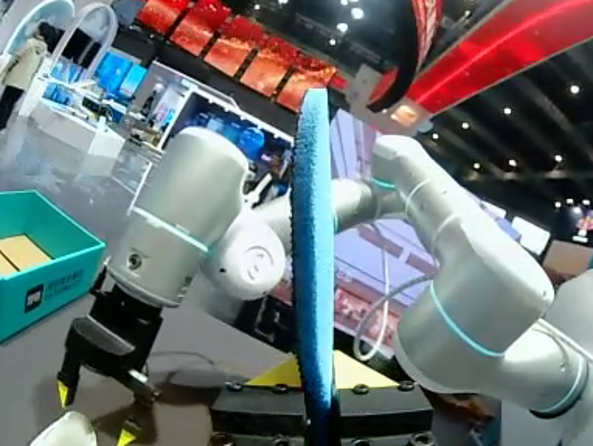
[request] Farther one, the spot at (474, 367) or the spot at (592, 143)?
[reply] Comparing how far the spot at (474, 367) and the spot at (592, 143) are from the camera, the farther is the spot at (592, 143).
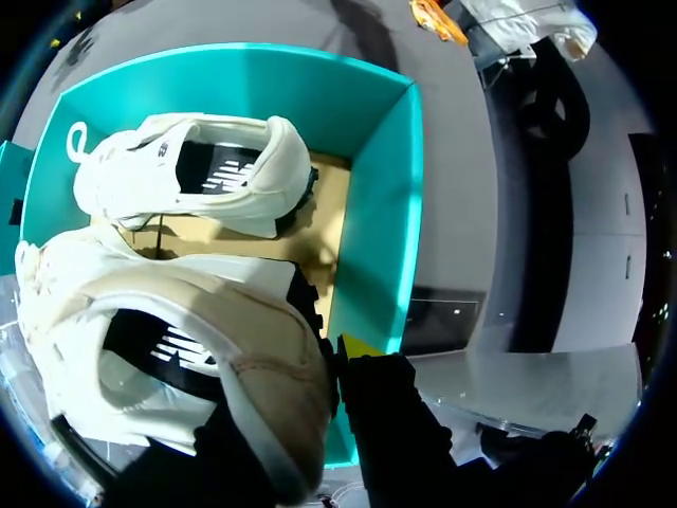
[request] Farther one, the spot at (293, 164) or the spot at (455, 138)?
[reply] Comparing how far the spot at (293, 164) and the spot at (455, 138) are from the camera, the farther is the spot at (455, 138).
